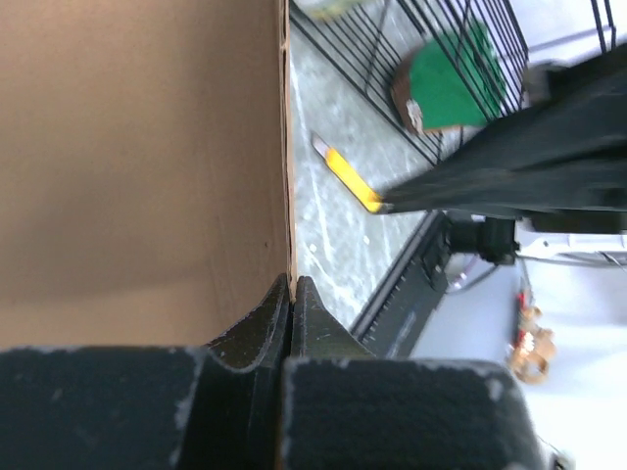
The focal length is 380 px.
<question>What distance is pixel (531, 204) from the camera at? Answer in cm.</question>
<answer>14.1</answer>
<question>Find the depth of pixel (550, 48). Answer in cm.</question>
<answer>67.7</answer>
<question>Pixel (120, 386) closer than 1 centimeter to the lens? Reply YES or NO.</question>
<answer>NO</answer>
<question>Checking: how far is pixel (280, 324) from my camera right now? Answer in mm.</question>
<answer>94</answer>
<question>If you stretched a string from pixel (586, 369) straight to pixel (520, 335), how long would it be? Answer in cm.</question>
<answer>41.9</answer>
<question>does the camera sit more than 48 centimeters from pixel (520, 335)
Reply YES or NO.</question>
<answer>YES</answer>
